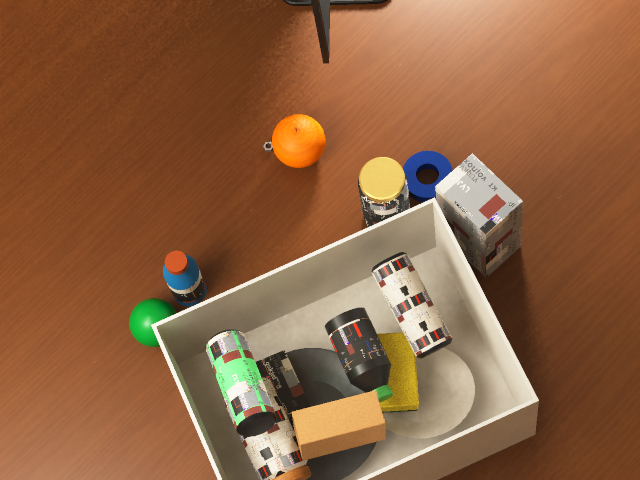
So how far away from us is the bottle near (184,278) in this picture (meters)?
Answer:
2.35 meters
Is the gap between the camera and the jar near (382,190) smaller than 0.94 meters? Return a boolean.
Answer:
False
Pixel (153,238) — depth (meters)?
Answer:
2.48 meters
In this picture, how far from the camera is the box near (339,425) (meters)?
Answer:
2.20 meters
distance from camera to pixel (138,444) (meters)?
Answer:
2.38 meters
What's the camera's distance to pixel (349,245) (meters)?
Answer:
2.29 meters
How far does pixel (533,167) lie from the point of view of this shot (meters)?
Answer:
2.47 meters
